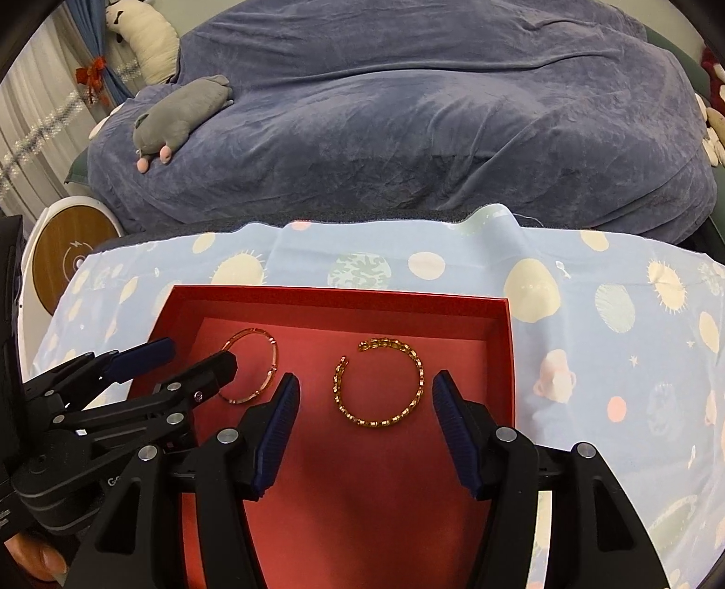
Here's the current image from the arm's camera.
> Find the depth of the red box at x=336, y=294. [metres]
0.168 metres
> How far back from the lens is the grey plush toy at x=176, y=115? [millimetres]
662 millimetres
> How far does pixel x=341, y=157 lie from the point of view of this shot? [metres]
0.616 metres
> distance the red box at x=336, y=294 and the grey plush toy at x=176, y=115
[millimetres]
970 millimetres
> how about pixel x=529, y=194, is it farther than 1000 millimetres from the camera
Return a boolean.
false
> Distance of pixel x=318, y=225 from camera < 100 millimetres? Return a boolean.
false
